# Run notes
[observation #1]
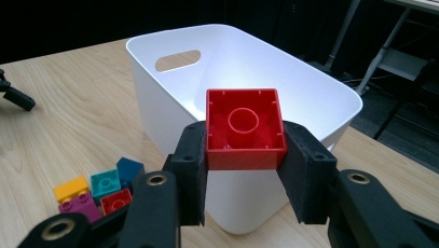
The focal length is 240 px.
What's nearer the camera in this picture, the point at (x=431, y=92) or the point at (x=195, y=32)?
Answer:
Looking at the point at (x=431, y=92) and the point at (x=195, y=32), the camera sits closer to the point at (x=195, y=32).
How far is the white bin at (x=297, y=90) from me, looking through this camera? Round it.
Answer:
The distance from the camera to the white bin at (x=297, y=90) comes out to 32 cm.
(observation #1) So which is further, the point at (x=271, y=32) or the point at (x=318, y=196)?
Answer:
Of the two, the point at (x=271, y=32) and the point at (x=318, y=196), the farther is the point at (x=271, y=32).
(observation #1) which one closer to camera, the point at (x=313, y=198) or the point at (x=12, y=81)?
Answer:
Of the point at (x=313, y=198) and the point at (x=12, y=81), the camera is closer to the point at (x=313, y=198).
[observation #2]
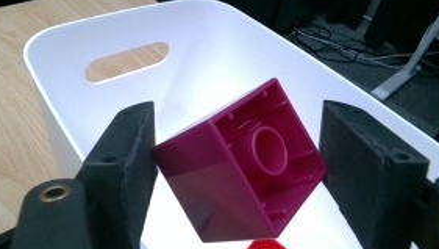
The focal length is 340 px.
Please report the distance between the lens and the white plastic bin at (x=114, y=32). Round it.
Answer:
In this image, the depth of the white plastic bin at (x=114, y=32) is roughly 27 cm.
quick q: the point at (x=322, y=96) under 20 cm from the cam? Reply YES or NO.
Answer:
NO
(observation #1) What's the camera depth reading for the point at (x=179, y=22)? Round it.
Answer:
The distance from the camera to the point at (x=179, y=22) is 143 cm.
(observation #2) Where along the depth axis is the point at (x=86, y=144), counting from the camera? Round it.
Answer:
The photo places the point at (x=86, y=144) at a depth of 31 cm.
